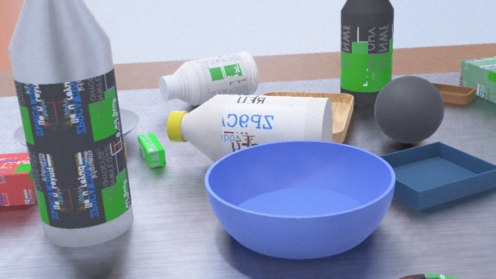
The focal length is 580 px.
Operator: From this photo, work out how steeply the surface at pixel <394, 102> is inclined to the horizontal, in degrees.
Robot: 63
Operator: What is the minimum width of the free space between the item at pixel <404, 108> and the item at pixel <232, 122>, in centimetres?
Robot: 4.9
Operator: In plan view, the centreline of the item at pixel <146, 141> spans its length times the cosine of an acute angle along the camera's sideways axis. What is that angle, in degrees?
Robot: 69
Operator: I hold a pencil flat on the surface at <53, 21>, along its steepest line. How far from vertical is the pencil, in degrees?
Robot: 27
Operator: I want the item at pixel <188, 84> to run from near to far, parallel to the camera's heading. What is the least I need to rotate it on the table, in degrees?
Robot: 61
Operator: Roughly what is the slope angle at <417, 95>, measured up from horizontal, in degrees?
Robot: 49
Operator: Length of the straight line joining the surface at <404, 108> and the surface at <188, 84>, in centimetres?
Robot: 27.6
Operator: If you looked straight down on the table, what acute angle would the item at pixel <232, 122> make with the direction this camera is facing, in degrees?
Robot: 73
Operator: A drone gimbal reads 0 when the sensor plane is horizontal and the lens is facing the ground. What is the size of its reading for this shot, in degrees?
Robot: 70
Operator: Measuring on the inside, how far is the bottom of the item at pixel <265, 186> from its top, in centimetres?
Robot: 3.7
